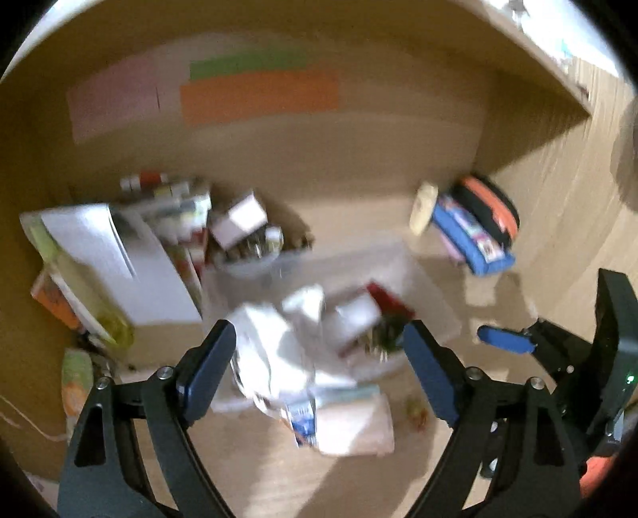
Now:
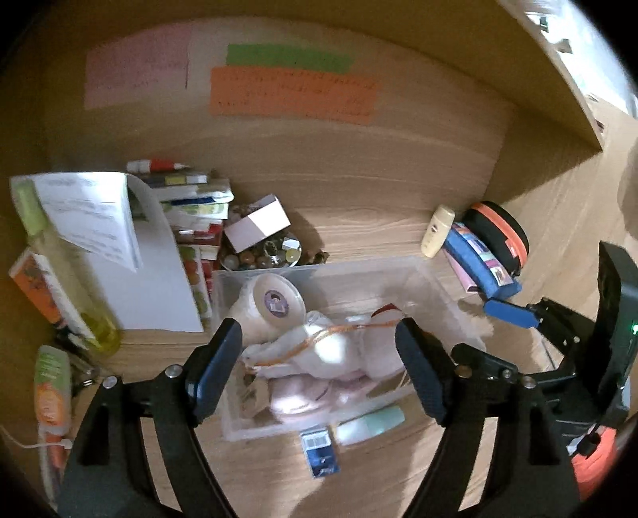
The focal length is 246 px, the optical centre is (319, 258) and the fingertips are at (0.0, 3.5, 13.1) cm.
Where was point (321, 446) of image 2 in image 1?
[306, 418]
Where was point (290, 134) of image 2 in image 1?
[262, 133]
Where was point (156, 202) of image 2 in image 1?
[141, 222]
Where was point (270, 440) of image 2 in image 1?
[261, 411]
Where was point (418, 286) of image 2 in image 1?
[405, 265]
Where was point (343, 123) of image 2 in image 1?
[313, 115]
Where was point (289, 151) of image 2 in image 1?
[263, 148]
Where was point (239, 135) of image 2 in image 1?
[215, 141]
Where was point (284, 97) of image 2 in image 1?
[251, 101]
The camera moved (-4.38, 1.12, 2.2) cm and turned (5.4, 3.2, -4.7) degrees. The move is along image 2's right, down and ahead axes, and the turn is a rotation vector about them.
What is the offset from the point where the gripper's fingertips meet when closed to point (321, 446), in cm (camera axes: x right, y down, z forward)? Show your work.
In image 1: (306, 418)
Lens distortion: too large to triangulate
Estimated depth ~ 18.1 cm
Right of the camera ~ 0.2 cm
Down from the camera ~ 17.6 cm
From the fingertips = (right, down, depth) - fingertips = (0.2, 17.6, 18.1) - (0.0, 3.5, 13.1) = (0.2, 14.1, 5.0) cm
Between the fingers? no
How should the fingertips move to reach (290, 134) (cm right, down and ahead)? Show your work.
In image 1: (262, 133)
Lens distortion: too large to triangulate
Estimated depth ~ 28.2 cm
Right of the camera ~ -3.7 cm
Down from the camera ~ -15.7 cm
From the fingertips = (right, down, depth) - fingertips = (-3.7, -15.7, 28.2) - (0.0, 3.5, 13.1) = (-3.7, -19.2, 15.1) cm
Between the fingers? no
